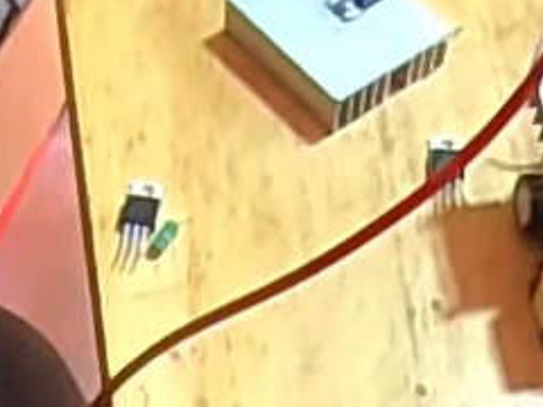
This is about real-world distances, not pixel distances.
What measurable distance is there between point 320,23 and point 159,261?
0.090m

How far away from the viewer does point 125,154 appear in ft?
1.323

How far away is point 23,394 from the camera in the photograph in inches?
16.92

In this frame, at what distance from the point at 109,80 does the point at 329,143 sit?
7.1 cm

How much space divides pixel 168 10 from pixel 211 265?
0.097 metres

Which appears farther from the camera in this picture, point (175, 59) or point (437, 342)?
point (175, 59)

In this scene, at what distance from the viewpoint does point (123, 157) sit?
403 mm

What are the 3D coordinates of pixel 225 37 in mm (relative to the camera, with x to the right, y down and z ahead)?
(-15, -52, 429)

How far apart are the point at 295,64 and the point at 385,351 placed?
0.309ft

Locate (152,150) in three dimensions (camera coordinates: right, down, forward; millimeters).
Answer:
(-35, -16, 404)

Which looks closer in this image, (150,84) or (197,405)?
(197,405)

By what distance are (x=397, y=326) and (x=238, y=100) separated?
90mm

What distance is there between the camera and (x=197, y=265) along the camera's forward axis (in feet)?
1.254

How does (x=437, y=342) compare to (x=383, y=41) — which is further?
(x=383, y=41)

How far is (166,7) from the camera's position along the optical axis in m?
0.436

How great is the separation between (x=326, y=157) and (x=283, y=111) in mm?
20

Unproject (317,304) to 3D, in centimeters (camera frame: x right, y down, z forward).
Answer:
(1.3, 2.8, 37.5)

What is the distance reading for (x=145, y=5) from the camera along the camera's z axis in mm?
437

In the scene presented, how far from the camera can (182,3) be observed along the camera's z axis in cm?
43.7

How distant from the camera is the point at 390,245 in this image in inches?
15.26

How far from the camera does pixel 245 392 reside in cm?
36.0
